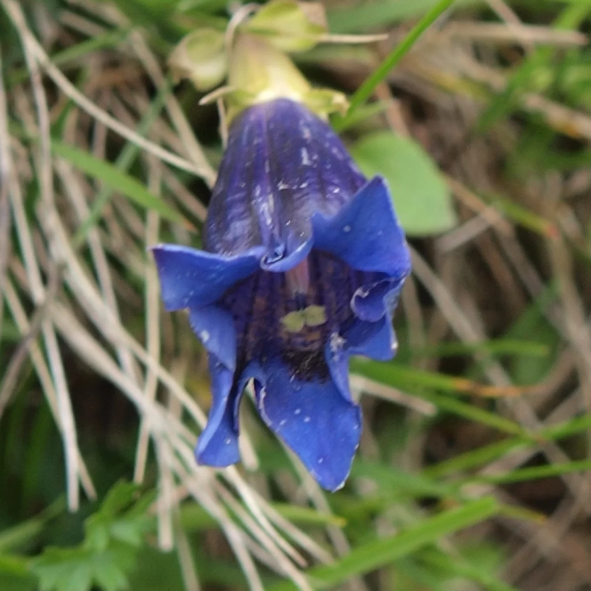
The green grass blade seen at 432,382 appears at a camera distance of 17.5 cm.
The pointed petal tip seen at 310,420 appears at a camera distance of 13.8 cm.
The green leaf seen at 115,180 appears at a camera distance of 16.7 cm.
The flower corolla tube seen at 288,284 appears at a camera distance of 14.2 cm.
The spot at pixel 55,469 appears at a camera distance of 18.1 cm.
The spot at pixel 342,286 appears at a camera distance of 14.1 cm.
